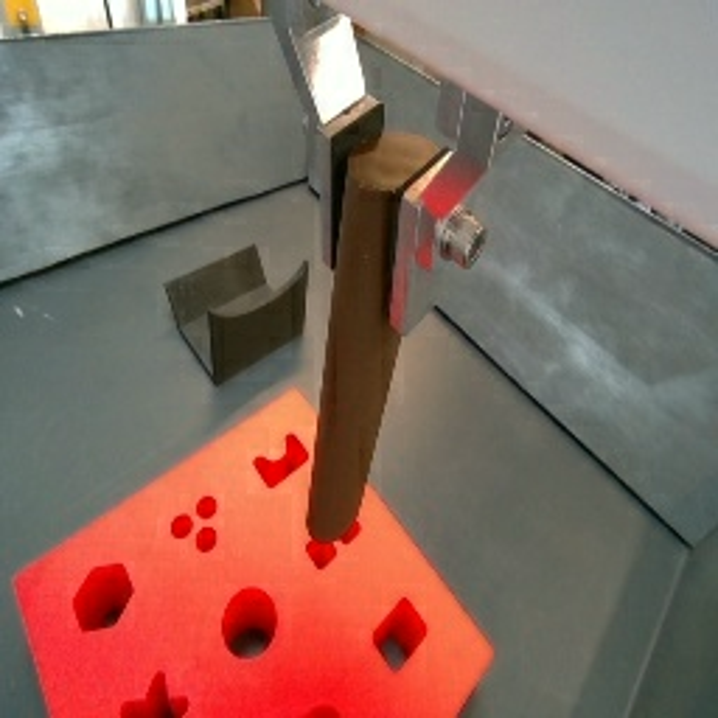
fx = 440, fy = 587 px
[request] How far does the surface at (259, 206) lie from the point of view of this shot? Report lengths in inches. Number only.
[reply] 26.4
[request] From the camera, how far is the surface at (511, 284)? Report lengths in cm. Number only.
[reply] 54.9
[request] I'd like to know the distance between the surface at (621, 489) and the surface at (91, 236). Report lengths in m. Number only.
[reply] 0.655
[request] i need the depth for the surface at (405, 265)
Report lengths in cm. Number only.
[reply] 12.5
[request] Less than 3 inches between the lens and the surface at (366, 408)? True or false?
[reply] false
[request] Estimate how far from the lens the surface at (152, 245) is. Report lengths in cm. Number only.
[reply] 58.0
